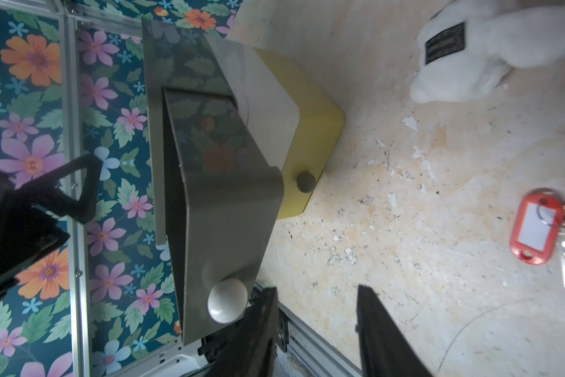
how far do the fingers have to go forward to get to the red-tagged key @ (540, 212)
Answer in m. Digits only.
0.064
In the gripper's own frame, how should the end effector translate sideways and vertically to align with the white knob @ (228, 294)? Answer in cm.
left by 6.2, down by 6.2
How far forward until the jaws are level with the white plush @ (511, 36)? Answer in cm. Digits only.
9.2
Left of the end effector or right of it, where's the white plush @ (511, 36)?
right
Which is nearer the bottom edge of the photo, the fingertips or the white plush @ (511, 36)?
the fingertips
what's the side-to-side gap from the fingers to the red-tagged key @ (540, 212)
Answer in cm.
right by 15.7
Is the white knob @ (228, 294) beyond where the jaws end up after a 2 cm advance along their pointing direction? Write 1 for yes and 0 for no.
1
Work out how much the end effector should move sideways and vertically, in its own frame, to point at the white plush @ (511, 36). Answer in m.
right by 0.120, up by 0.096
